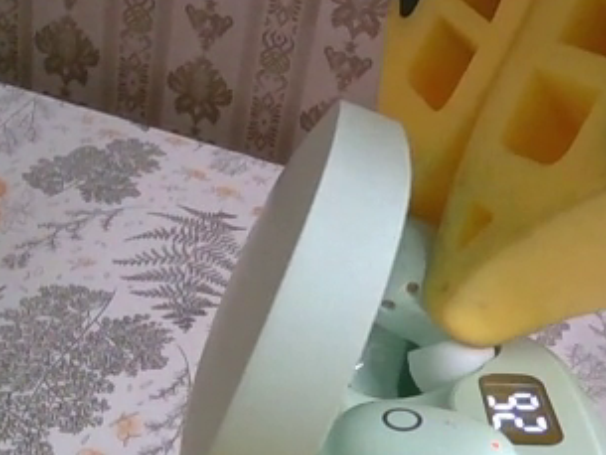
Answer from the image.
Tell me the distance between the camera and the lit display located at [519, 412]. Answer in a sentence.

The lit display located at [519, 412] is at a depth of 0.089 meters.

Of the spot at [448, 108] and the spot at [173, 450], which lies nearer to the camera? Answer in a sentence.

In the depth comparison of the spot at [448, 108] and the spot at [173, 450], the closer one is the spot at [448, 108].

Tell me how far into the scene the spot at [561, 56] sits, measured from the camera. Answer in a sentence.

From the lens, the spot at [561, 56] is about 0.084 meters away.

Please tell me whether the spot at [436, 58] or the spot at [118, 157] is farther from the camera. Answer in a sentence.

As for the spot at [436, 58] and the spot at [118, 157], the farther away is the spot at [118, 157].

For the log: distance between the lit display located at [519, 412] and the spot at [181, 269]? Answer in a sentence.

The distance of the lit display located at [519, 412] from the spot at [181, 269] is about 0.515 meters.

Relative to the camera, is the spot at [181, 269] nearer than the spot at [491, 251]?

no

